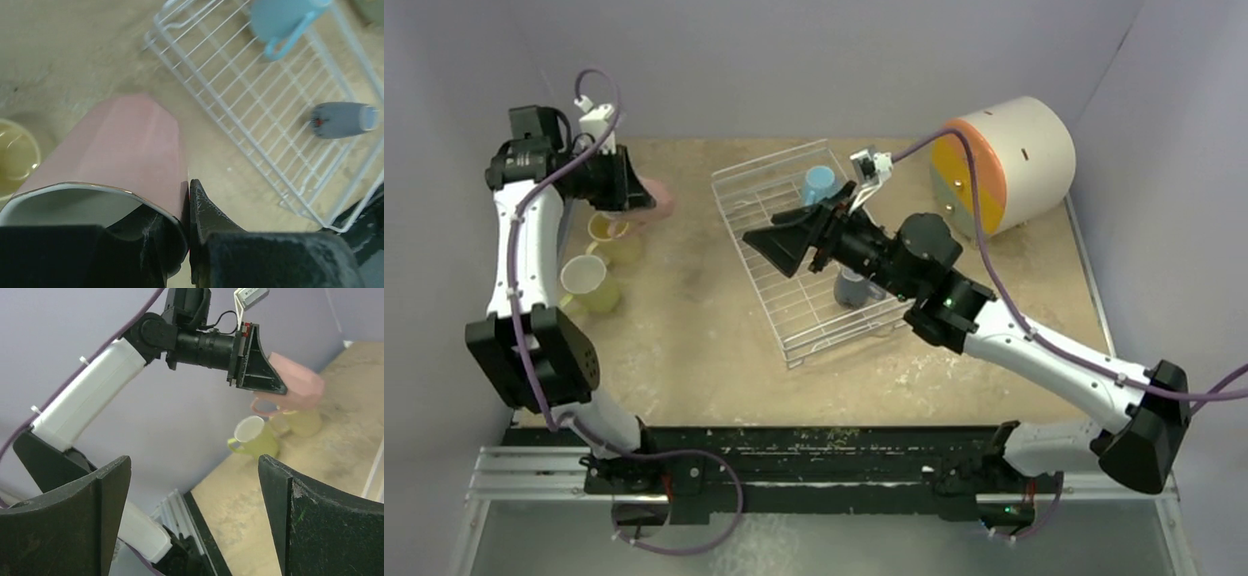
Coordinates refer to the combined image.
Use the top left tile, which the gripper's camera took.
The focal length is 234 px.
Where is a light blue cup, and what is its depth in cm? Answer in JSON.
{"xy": [282, 21], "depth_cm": 33.6}
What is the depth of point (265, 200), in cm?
46.2
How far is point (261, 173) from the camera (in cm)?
45.3
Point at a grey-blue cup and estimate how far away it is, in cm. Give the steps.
Location: (338, 120)
Opposite edges: (344, 102), (344, 137)
Apparent span = 137 - 102 = 35 px
Physical span ≈ 6.0 cm
Depth = focal length × physical span / apparent span = 234 × 6.0 / 35 = 40.1 cm
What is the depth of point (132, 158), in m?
0.108
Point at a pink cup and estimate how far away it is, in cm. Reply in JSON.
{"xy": [120, 155], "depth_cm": 10.6}
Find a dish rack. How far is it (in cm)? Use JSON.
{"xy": [240, 102], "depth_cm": 43.2}
